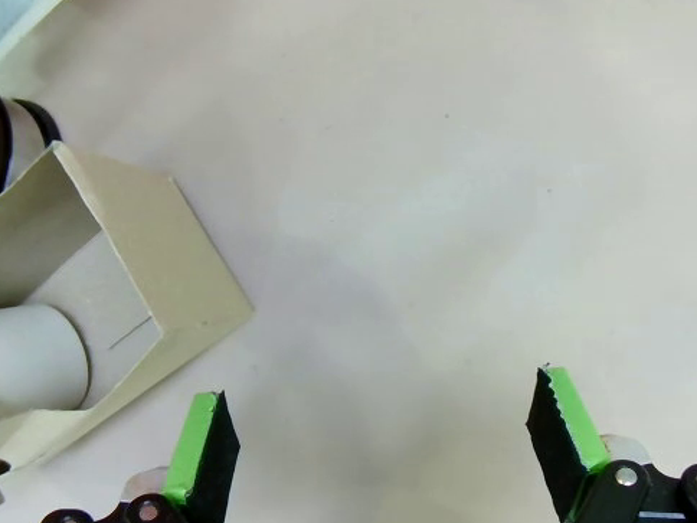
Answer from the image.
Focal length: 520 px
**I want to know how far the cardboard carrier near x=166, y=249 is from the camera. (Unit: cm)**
approximately 19.6 cm

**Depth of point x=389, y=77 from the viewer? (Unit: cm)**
approximately 24.3 cm

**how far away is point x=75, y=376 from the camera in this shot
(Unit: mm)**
approximately 246 mm

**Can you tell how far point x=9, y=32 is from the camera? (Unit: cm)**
approximately 135.4 cm

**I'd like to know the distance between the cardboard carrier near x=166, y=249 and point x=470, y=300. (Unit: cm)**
approximately 13.3 cm

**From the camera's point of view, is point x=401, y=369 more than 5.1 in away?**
yep

